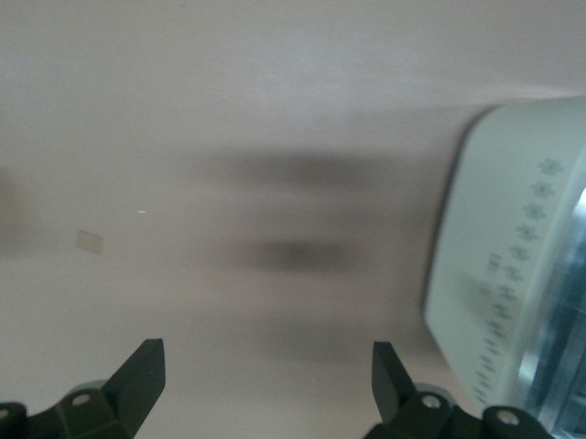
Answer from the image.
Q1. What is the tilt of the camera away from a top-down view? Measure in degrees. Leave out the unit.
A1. 16

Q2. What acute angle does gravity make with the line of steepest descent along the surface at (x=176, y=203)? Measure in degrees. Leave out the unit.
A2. 90

